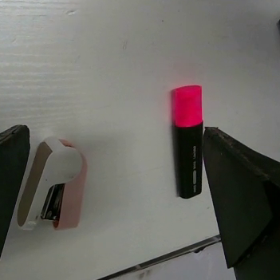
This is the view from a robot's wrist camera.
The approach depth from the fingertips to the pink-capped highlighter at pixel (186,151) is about 0.059m.
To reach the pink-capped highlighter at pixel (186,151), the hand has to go right.
